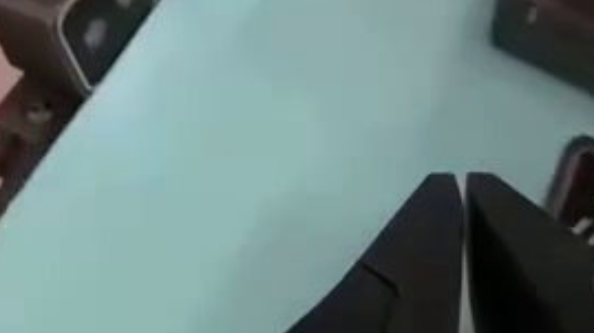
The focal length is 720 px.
**Find the depth of the surface at (528, 245).**
79 millimetres

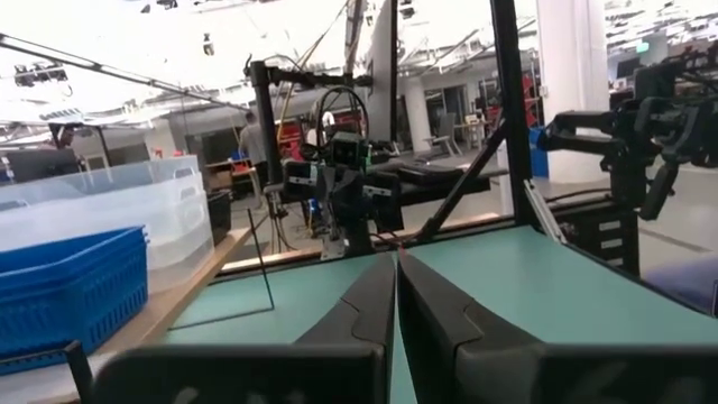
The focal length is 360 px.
**Find the depth of the surface at (93, 295).**
284 millimetres

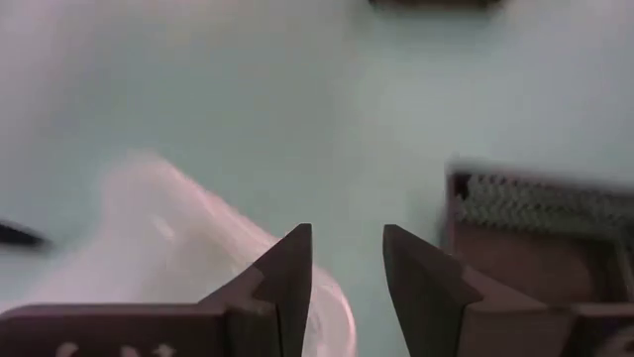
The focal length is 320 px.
**Find the depth of the surface at (365, 159).**
239 millimetres

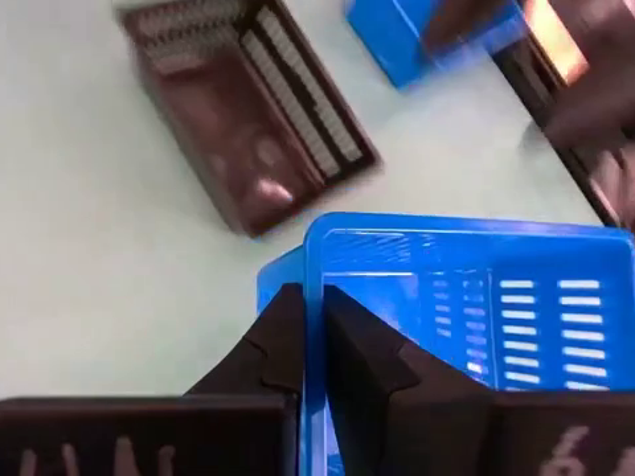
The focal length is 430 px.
**Find the depth of the surface at (303, 111).**
317 millimetres

